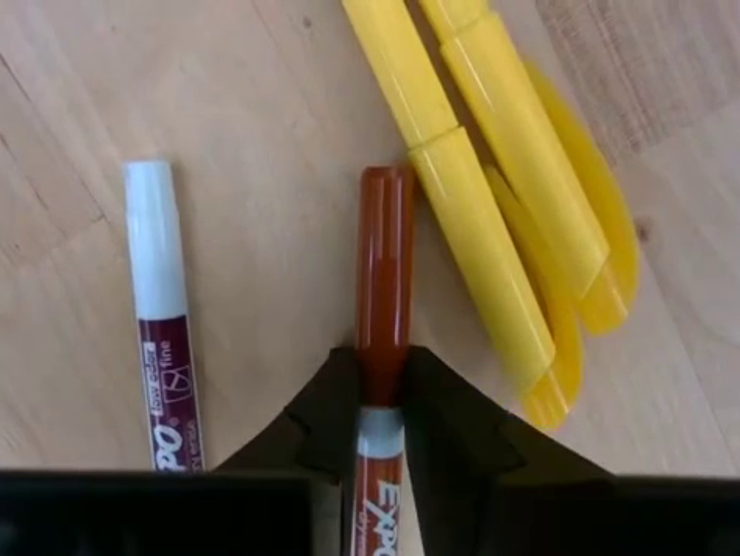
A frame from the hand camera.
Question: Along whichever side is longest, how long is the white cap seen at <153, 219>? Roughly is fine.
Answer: 3 cm

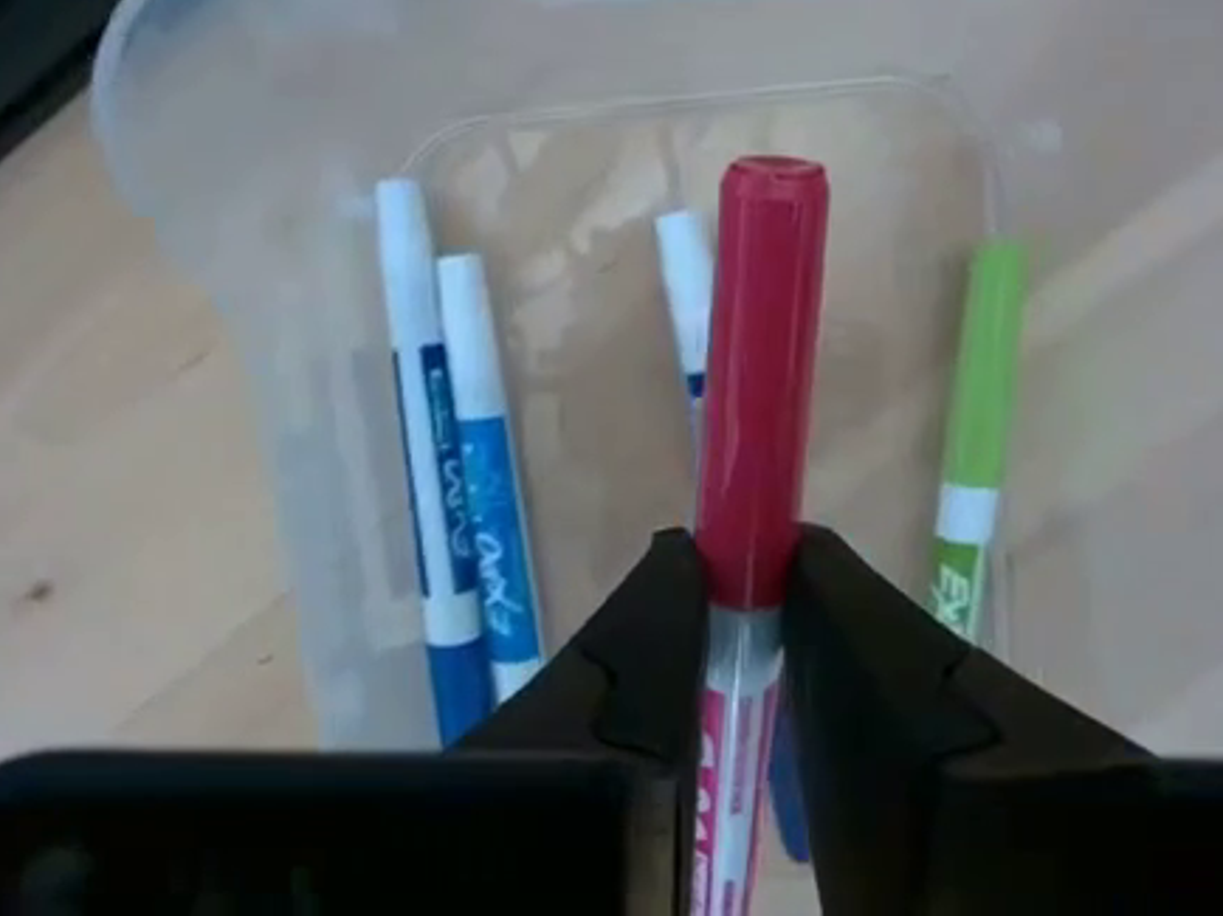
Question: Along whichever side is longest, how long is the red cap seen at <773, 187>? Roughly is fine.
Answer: 5 cm

